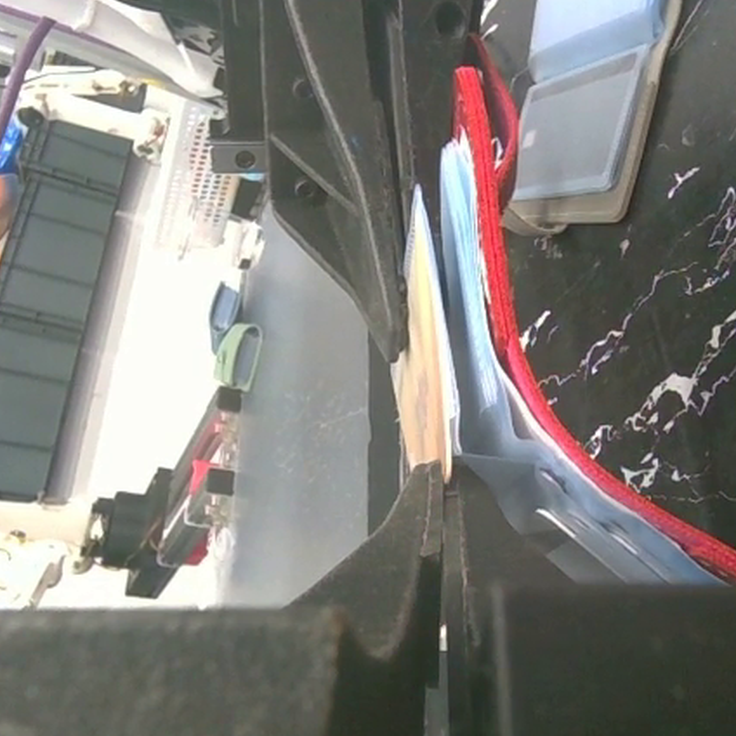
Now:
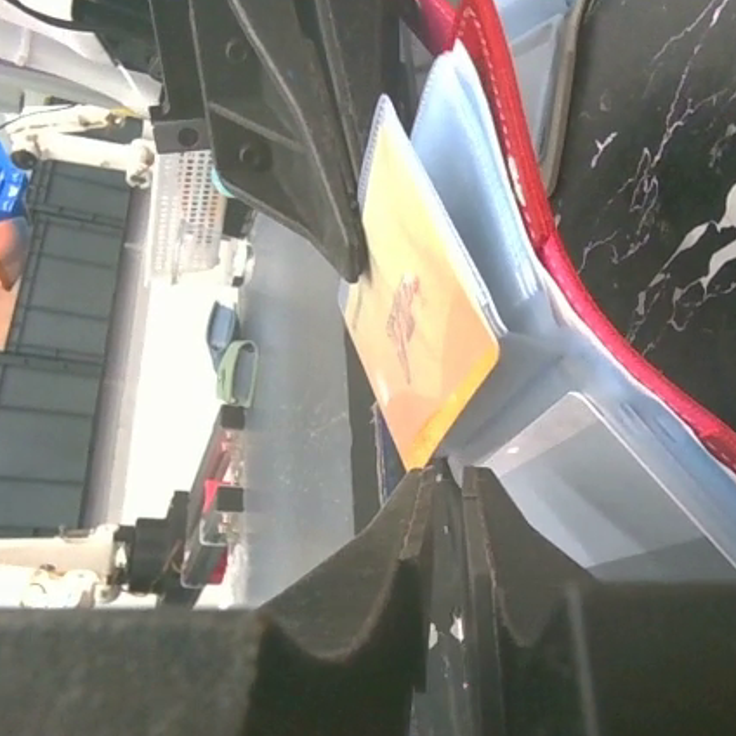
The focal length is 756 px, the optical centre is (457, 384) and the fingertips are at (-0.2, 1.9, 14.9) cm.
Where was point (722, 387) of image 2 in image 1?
out of view
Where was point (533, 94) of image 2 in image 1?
[606, 124]
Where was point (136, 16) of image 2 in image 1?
out of view
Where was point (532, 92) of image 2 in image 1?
[608, 118]
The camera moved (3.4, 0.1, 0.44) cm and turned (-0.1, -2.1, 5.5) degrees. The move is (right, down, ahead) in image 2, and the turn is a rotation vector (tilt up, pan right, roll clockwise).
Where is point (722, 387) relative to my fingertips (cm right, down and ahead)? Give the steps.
Match in image 1: out of view, so can't triangulate
Depth ≈ 20.5 cm
Right of the camera = (x - centre x) · depth / focal length = (722 - 457) · 20.5 / 756 = 7.2 cm
Down from the camera = (y - centre y) · depth / focal length = (387 - 384) · 20.5 / 756 = 0.1 cm
From the fingertips = (right, down, depth) - fingertips = (7.2, 0.1, 20.5) - (-0.2, 1.9, 14.9) = (7.4, -1.8, 5.6) cm
If I closed now, would that point be between the fingertips? no
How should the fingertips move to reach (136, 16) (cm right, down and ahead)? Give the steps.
Match in image 1: out of view, so can't triangulate
Depth ≈ 30.1 cm
Right of the camera ≈ -13.0 cm
Down from the camera ≈ -14.8 cm
From the fingertips = (right, down, depth) - fingertips = (-13.0, -14.8, 30.1) - (-0.2, 1.9, 14.9) = (-12.8, -16.7, 15.2) cm
If I closed now, would that point be between the fingertips? no
